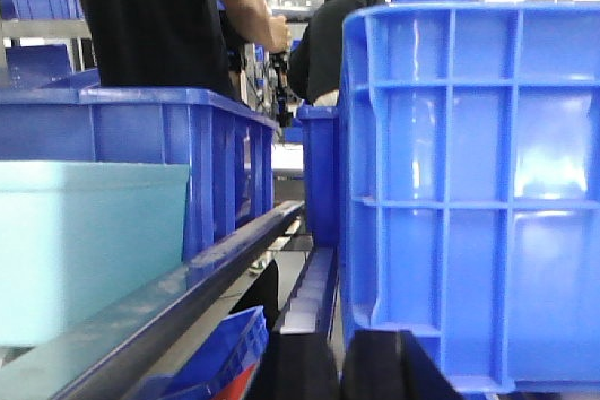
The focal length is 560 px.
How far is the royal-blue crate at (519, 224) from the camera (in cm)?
27.0
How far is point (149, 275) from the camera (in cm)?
46.6
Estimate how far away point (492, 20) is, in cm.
24.5
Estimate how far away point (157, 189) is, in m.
0.475
